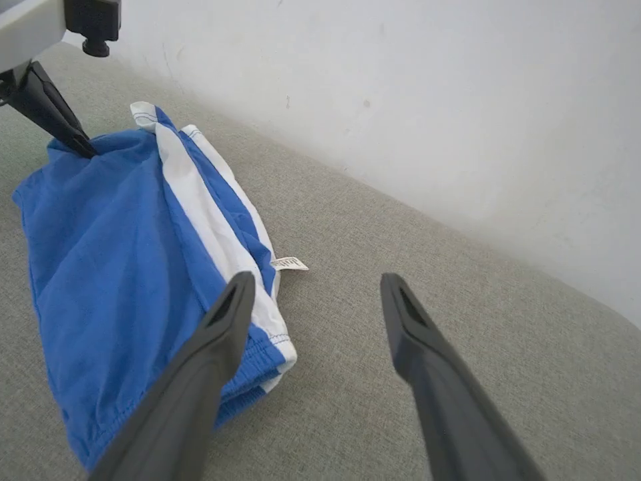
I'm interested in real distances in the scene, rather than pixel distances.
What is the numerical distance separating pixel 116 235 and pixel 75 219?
44 millimetres

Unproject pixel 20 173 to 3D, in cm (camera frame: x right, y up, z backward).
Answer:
(-26.2, 5.9, -27.6)

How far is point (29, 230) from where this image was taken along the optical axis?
0.708 ft

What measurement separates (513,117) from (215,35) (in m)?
0.427

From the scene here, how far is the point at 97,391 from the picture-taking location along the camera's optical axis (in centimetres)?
15.0

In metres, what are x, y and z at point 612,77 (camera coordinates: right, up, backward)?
(0.279, 0.155, -0.301)

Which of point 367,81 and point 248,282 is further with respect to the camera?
point 367,81

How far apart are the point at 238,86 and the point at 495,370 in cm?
51.6

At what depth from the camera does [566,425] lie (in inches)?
9.29

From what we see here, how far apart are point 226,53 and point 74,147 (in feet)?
1.016

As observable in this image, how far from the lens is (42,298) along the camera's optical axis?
0.184 metres

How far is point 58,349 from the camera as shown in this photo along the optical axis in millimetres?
162

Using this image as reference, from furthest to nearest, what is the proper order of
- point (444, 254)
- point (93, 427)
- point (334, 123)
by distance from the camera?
point (334, 123) > point (444, 254) > point (93, 427)

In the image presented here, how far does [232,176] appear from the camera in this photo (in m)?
0.316

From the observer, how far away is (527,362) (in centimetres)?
26.5

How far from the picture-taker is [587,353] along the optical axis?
29.0cm

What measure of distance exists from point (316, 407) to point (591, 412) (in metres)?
0.219

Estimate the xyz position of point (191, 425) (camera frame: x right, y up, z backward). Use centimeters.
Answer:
(-2.5, -3.5, -6.2)

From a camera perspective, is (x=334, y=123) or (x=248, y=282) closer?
(x=248, y=282)

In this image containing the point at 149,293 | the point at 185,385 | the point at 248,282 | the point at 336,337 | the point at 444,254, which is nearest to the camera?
the point at 185,385

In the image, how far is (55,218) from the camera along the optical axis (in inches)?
8.89

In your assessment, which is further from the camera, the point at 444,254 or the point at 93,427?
the point at 444,254

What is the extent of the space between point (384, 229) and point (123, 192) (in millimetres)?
237
